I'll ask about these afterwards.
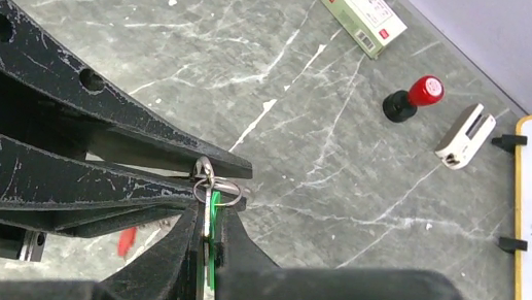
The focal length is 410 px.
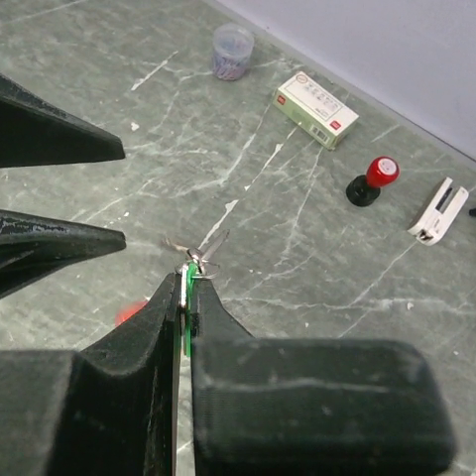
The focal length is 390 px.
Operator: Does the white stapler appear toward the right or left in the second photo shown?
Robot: right
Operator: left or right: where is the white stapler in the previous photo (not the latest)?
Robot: right
